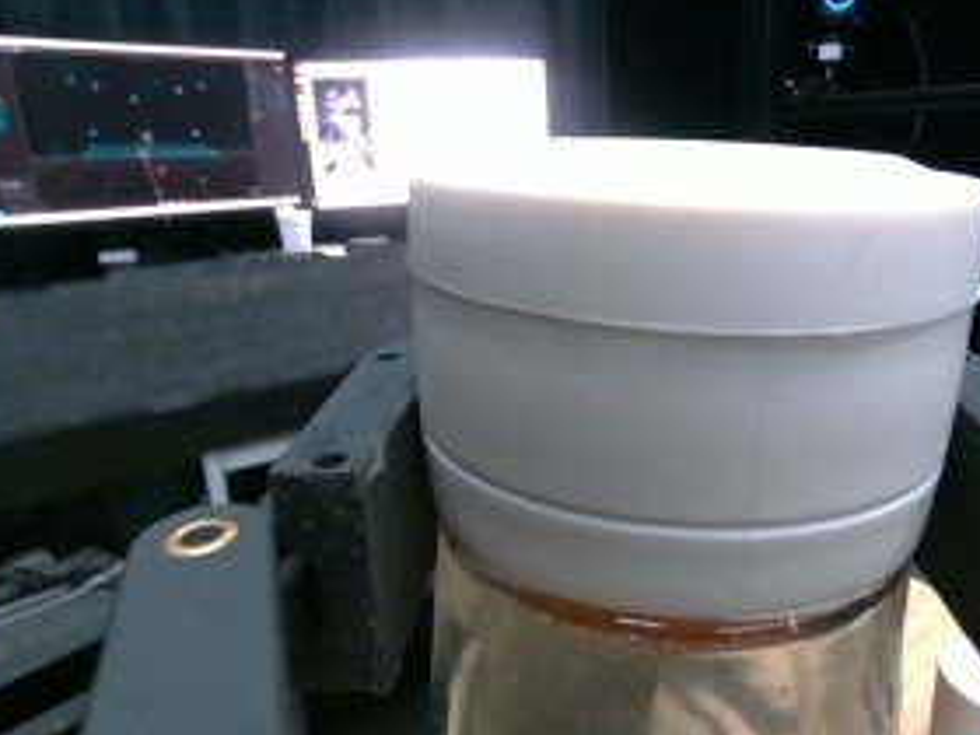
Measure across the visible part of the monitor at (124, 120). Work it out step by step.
Actual size ≈ 40.0 cm
Edges: (124, 43), (124, 218)
Size in the image = 218 - 43 = 175 px
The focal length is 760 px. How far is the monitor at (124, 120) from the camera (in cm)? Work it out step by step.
Distance = focal length × actual size / size in the image = 760 × 40.0 / 175 = 173.7 cm
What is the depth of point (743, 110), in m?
1.49
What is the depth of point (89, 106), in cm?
170.5
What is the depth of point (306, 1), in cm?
211.9
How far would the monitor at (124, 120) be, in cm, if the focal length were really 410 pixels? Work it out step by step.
Distance = focal length × actual size / size in the image = 410 × 40.0 / 175 = 93.7 cm
